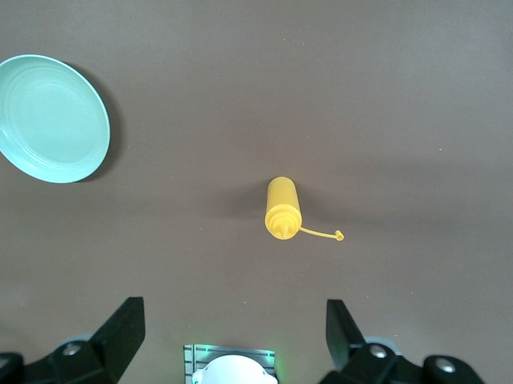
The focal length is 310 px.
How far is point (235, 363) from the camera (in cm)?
64.6
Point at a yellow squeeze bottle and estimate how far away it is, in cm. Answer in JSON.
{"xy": [284, 220], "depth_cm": 39.2}
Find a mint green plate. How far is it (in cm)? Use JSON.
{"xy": [54, 119], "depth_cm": 50.5}
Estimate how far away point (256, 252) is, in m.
0.58
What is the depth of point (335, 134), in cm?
50.0
